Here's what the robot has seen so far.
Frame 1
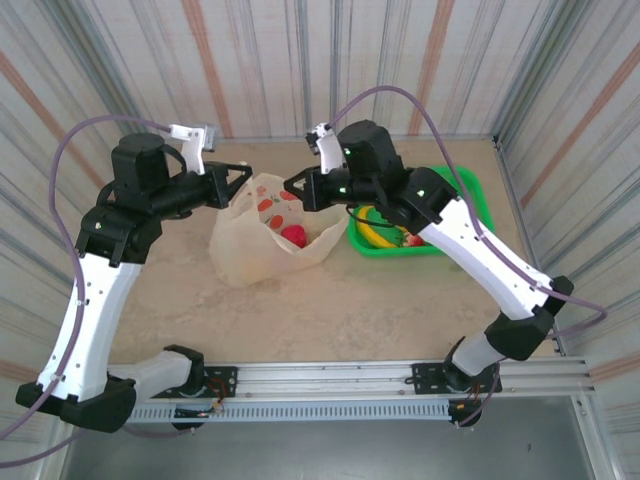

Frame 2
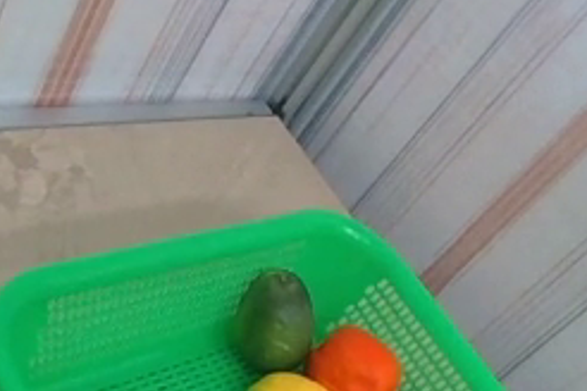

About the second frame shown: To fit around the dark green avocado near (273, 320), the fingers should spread 0.058 m.
